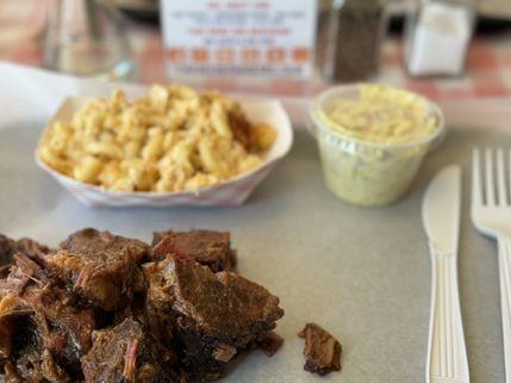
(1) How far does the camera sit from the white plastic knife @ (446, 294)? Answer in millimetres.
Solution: 518 millimetres
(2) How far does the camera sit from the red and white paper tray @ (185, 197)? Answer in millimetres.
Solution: 562 millimetres
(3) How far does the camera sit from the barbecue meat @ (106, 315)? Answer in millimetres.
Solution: 473 millimetres
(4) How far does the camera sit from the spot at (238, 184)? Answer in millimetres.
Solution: 568 millimetres
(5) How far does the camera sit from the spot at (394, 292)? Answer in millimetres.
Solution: 532 millimetres
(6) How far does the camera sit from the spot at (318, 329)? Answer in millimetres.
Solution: 502 millimetres
